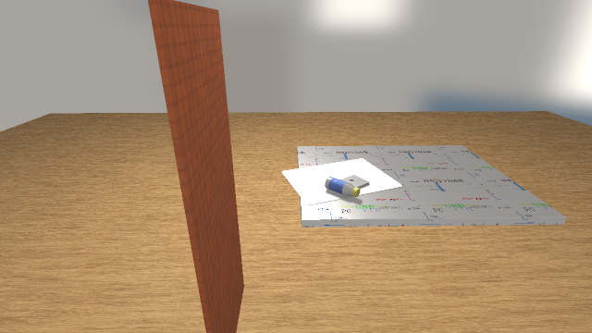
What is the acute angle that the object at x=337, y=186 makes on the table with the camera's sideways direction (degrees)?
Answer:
39°
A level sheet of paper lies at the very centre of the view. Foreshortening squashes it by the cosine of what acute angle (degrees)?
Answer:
65°
